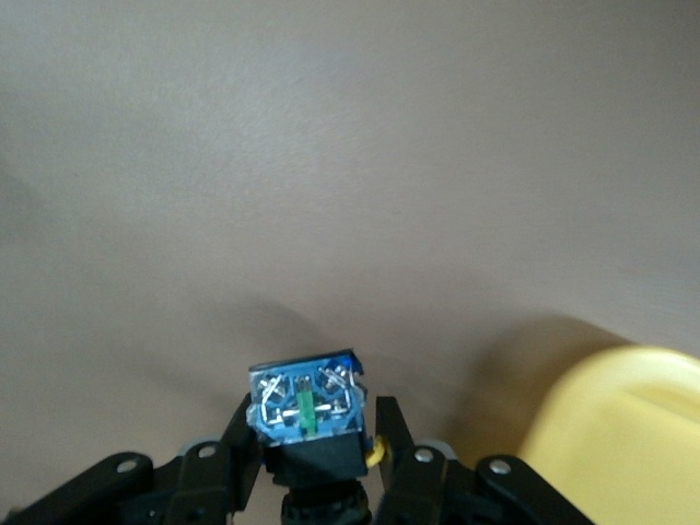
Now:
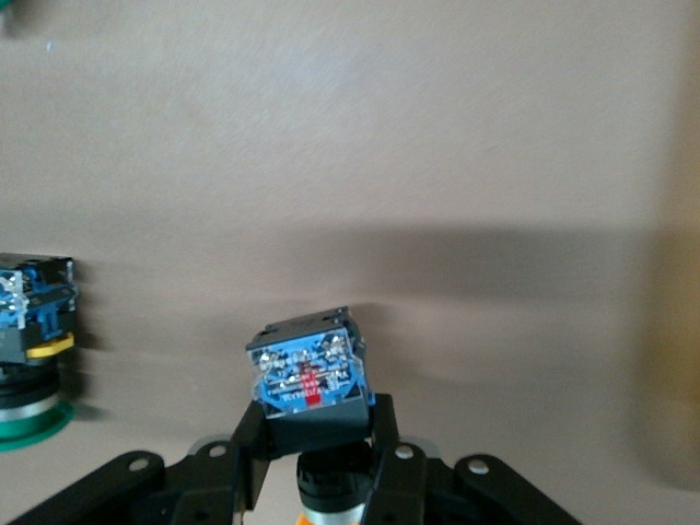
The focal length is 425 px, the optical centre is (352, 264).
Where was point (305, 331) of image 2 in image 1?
moved
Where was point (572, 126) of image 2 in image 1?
hidden
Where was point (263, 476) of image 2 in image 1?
on the gripper
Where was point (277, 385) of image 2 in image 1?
moved
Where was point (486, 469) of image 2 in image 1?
on the gripper
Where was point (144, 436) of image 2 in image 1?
out of view
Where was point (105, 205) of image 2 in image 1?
out of view
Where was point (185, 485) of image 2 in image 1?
on the gripper
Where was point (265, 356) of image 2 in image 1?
moved
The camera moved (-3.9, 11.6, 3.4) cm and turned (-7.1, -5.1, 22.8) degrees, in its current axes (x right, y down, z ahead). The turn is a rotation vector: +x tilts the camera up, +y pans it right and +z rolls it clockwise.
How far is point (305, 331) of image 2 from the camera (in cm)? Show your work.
Match in image 1: it moved, so can't triangulate
Depth by eye ≈ 14.2 cm
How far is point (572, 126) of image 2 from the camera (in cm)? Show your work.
Match in image 1: hidden, so can't triangulate
Depth by eye ≈ 15.9 cm
